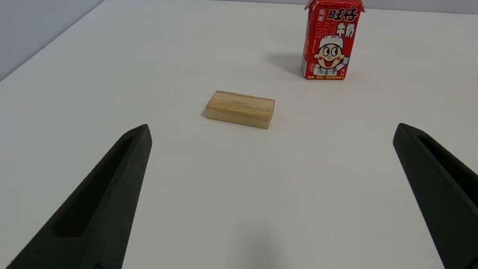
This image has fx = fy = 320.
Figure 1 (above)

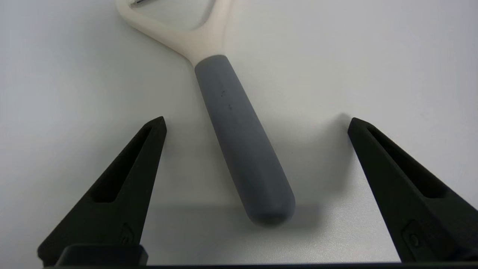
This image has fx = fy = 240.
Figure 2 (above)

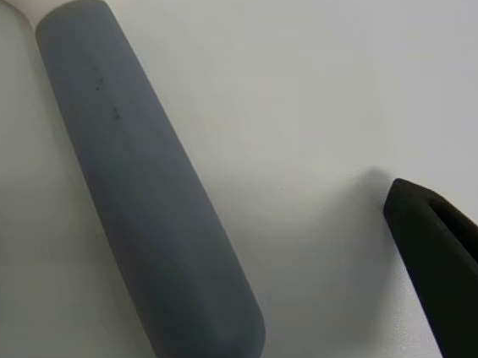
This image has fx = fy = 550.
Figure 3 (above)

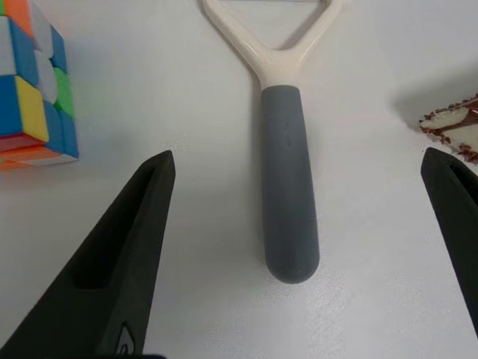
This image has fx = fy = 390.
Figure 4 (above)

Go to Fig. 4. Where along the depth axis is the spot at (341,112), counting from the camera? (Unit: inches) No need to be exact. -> The depth is 8 inches.
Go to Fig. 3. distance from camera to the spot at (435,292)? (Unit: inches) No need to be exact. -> Close to 4 inches.
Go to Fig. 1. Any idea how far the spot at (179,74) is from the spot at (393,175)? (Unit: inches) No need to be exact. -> It comes to 10 inches.
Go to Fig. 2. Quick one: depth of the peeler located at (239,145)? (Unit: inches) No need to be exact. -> Maybe 4 inches.
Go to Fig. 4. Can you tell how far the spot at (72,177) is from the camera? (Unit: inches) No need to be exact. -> 7 inches from the camera.
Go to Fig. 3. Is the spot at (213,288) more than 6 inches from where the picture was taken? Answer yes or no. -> no
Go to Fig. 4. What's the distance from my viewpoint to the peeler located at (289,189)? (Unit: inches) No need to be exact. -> Maybe 7 inches.
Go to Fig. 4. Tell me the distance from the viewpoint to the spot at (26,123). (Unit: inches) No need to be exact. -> The camera is 5 inches from the spot at (26,123).
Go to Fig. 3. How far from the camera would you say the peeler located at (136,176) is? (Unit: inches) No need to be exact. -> It's about 4 inches away.
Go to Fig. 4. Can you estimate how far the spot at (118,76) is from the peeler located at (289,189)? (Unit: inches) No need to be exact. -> Just about 4 inches.
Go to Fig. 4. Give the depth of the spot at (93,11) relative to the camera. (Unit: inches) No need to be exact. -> Around 7 inches.
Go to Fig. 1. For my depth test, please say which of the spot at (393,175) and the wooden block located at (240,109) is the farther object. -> The farther one is the wooden block located at (240,109).
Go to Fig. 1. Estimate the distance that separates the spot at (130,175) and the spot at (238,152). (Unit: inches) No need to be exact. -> Looks like 7 inches.
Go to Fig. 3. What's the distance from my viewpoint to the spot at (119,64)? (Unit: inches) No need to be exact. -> 5 inches, roughly.
